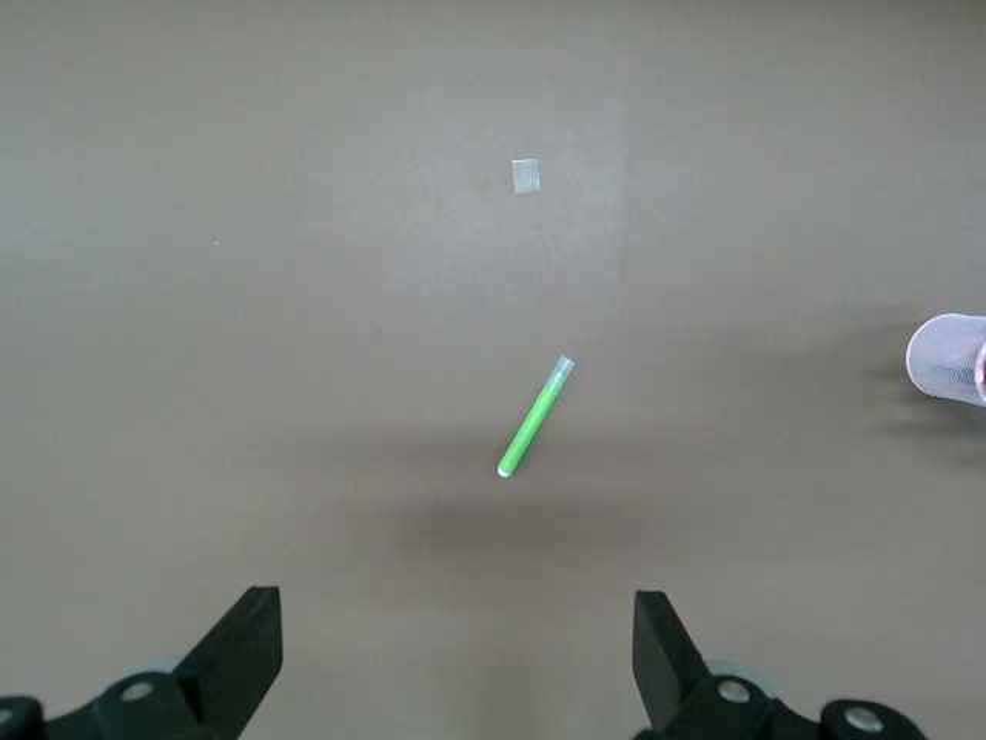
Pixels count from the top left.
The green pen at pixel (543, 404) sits 420 mm from the gripper's fingertips.
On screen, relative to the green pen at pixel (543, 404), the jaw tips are lower.
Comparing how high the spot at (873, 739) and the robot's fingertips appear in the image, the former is lower.
